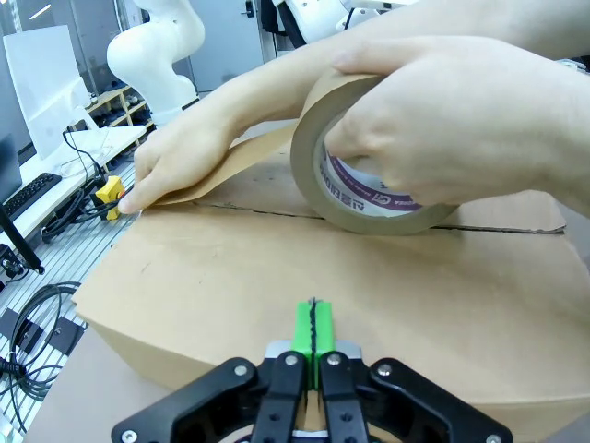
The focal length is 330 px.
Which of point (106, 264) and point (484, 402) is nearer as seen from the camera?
point (484, 402)

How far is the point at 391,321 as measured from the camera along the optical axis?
157 mm

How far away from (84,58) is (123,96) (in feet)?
1.78

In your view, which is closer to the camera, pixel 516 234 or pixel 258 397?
pixel 258 397

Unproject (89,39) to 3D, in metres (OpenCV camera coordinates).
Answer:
(-1.875, -1.694, 2.200)

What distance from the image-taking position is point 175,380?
0.21 m

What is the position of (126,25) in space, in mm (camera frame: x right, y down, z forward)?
(-1700, -2000, 2522)

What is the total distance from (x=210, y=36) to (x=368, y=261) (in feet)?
13.36

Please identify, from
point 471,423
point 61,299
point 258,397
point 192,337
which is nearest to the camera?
point 471,423

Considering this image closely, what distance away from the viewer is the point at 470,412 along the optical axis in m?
0.07

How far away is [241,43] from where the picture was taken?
3.39 m

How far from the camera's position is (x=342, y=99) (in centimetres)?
16.1

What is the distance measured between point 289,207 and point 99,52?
323.8cm

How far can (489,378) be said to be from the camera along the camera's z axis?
0.13 m

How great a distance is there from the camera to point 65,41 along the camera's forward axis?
0.88 metres

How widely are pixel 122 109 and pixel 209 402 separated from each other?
334.5cm

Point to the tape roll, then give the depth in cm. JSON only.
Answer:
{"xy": [318, 173], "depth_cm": 19.6}

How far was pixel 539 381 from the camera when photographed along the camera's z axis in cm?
12.0
